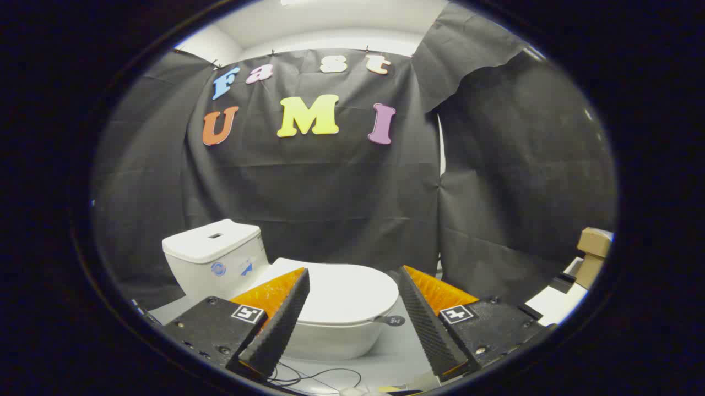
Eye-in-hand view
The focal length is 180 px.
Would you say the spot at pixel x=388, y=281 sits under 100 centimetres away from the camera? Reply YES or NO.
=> YES
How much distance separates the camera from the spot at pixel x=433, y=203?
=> 106.3 centimetres
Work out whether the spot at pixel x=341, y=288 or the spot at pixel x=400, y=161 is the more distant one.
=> the spot at pixel x=400, y=161
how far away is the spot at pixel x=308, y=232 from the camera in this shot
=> 112.8 centimetres
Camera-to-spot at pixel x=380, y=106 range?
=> 103.0 centimetres
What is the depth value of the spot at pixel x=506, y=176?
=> 51.8 centimetres
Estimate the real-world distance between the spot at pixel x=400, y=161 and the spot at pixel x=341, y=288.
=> 94.1 centimetres
